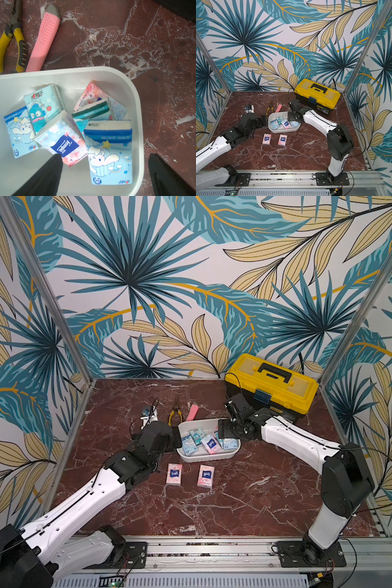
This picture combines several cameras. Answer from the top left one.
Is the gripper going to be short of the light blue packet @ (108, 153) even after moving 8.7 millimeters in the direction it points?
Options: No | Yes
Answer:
Yes
